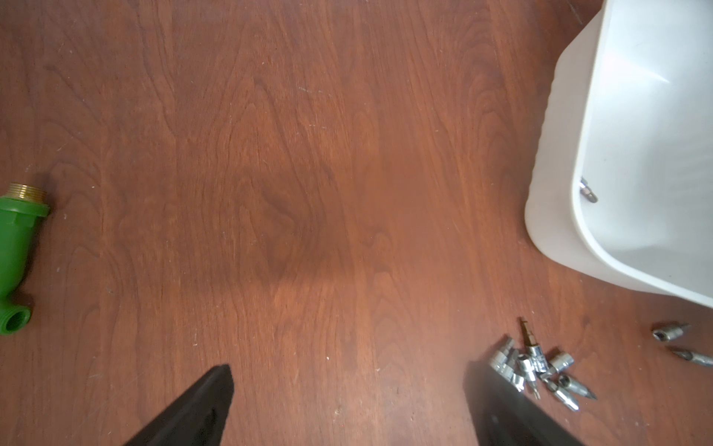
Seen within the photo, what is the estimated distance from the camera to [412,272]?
22.8 centimetres

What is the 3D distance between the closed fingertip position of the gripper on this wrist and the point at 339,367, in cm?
13.2

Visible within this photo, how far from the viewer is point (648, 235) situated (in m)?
0.245

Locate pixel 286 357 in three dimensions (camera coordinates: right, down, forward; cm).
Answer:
(-5.5, 10.2, 21.0)

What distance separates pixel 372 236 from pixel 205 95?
20.2cm

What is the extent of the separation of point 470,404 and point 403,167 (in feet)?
0.622

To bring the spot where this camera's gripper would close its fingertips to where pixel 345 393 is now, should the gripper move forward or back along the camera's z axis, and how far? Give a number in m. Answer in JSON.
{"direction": "forward", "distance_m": 0.114}

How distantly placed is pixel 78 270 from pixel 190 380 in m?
0.129

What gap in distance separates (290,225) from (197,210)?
0.273ft

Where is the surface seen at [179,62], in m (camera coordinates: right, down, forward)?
(-0.167, -0.149, 0.241)

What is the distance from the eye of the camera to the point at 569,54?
24.9cm

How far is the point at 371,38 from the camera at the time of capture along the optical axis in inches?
10.21

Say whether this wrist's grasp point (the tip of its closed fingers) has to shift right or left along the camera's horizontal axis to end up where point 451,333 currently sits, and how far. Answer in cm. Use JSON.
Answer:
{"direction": "right", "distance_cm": 8.8}

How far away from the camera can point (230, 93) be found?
9.43 inches

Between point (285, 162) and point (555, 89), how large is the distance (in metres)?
0.281

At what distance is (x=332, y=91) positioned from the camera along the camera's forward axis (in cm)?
24.7

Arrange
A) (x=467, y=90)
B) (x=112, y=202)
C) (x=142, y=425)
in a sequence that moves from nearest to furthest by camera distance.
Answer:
(x=142, y=425), (x=112, y=202), (x=467, y=90)

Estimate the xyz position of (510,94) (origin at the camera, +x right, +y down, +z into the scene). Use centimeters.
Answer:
(16.6, -13.0, 26.1)

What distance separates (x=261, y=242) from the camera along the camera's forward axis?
0.222m

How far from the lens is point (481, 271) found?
233mm

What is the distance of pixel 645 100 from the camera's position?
267 millimetres

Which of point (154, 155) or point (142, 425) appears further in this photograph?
point (154, 155)

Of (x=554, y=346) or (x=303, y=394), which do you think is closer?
(x=303, y=394)

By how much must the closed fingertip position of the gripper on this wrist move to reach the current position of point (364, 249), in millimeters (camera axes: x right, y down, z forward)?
(11, -32, 132)

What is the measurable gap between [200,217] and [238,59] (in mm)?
151

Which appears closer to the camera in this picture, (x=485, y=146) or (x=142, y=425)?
(x=142, y=425)

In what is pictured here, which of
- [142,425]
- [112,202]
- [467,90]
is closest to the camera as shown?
[142,425]
